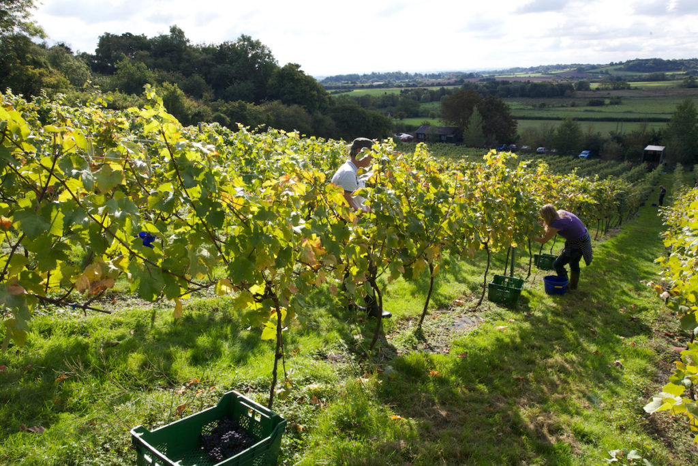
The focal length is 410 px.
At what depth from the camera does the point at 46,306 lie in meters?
4.64

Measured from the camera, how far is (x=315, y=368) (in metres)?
4.00

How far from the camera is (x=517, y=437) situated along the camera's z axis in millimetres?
3424

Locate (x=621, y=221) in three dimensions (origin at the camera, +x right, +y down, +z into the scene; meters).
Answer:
(14.71, -0.63, 22.00)

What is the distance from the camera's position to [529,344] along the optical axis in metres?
5.18

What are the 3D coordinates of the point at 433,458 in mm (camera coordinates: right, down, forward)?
(635, 1687, 3045)

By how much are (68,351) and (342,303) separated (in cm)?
265

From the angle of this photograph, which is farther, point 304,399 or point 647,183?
point 647,183

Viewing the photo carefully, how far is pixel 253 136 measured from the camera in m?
8.70

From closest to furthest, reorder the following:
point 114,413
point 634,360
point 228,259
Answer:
point 228,259
point 114,413
point 634,360

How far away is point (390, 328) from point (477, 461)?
2.28 meters

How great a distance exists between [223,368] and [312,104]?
51.9m

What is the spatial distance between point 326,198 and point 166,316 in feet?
9.31

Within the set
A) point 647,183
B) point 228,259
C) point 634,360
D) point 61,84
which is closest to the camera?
point 228,259

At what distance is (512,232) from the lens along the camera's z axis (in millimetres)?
6797

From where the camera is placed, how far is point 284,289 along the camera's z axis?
8.71 ft

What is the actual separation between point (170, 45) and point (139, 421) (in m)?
67.0

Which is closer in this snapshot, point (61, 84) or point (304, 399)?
point (304, 399)

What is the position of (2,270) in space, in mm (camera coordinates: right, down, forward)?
(-1852, 200, 2176)

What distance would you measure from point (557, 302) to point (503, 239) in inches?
60.1

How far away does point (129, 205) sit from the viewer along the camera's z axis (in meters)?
1.84

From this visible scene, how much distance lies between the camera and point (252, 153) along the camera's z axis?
7445 millimetres

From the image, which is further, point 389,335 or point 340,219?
point 389,335
